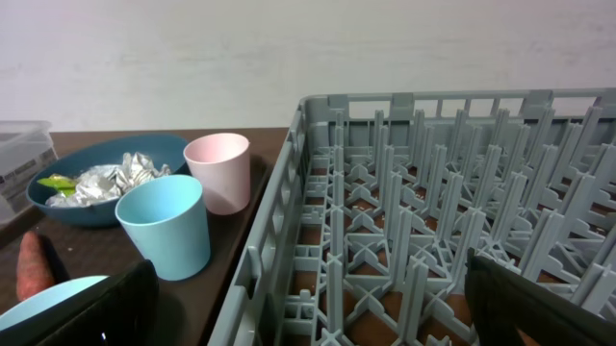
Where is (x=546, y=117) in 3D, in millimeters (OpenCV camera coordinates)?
(341, -76, 437)

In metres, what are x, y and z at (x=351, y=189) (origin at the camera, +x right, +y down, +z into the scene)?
(0.060, 0.023, 0.398)

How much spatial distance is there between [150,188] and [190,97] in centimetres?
35.7

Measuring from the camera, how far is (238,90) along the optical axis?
59.8 centimetres

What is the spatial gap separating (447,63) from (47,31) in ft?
2.402

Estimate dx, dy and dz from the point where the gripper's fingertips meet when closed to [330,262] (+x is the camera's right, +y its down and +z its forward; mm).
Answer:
(17, 24, 107)

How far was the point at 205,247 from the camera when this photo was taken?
1.011 ft

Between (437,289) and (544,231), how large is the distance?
94 mm

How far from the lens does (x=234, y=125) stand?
636mm

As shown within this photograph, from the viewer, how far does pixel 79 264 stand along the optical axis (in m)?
0.330

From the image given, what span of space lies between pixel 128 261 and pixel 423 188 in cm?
35.7

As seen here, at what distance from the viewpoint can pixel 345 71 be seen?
0.562m

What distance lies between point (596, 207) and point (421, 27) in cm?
35.2

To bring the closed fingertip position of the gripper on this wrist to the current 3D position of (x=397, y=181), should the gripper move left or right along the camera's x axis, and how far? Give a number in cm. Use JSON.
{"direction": "right", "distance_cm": 8.8}

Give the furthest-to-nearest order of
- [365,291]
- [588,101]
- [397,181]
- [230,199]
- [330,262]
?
[588,101]
[230,199]
[397,181]
[365,291]
[330,262]

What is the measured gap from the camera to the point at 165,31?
1.824 feet

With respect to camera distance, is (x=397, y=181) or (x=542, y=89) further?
(x=542, y=89)

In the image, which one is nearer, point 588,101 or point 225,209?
point 225,209

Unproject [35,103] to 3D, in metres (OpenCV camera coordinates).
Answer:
(-0.574, -0.145, 0.658)

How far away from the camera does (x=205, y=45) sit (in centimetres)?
56.1

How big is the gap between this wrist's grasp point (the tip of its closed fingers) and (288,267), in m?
0.195

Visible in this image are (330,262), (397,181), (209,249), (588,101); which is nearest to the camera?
(330,262)

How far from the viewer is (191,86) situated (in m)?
0.604

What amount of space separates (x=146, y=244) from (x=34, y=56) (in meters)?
0.594

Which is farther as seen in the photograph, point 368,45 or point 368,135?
point 368,45

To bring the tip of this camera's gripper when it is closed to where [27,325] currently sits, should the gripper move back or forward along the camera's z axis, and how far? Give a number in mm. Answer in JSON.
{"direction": "back", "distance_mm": 36}

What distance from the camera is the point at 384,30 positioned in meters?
0.521
